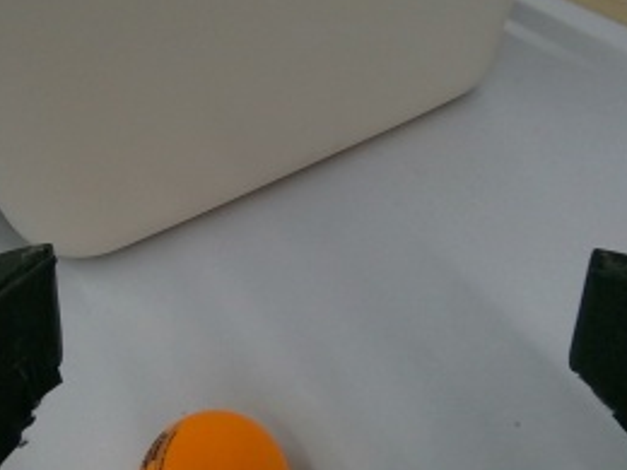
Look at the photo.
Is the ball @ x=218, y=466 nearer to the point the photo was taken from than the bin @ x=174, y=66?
Yep
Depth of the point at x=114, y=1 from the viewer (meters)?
0.134m
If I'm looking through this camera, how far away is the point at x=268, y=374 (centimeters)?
18.0cm
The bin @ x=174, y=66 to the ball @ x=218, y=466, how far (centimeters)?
11.5cm
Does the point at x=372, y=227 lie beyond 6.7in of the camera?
Yep
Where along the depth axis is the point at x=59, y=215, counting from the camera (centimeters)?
17.9cm
